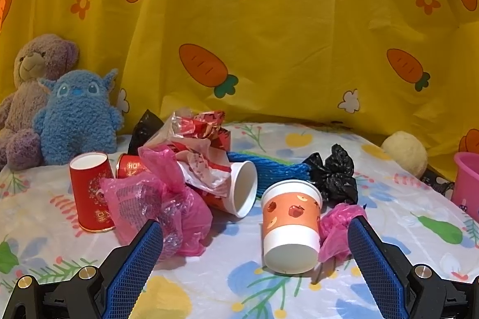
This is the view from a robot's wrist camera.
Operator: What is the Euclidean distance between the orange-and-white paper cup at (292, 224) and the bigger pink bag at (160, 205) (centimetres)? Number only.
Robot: 12.6
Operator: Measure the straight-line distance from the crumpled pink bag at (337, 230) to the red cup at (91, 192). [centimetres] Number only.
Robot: 26.6
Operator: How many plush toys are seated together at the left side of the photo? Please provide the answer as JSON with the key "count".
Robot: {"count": 2}
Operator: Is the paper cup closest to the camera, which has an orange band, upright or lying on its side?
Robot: The cup is upright.
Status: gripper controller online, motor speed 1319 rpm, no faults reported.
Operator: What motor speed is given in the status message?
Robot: The reported motor speed is 1319 rpm.
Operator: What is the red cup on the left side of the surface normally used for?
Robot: Holding drinks
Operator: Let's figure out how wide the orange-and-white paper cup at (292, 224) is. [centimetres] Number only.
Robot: 5.7
